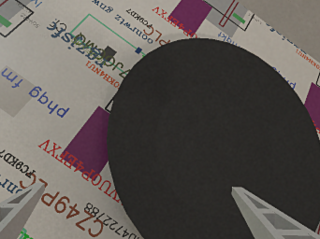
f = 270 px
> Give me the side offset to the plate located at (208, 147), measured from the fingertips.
right 6.4 cm
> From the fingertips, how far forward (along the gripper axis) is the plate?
10.6 cm
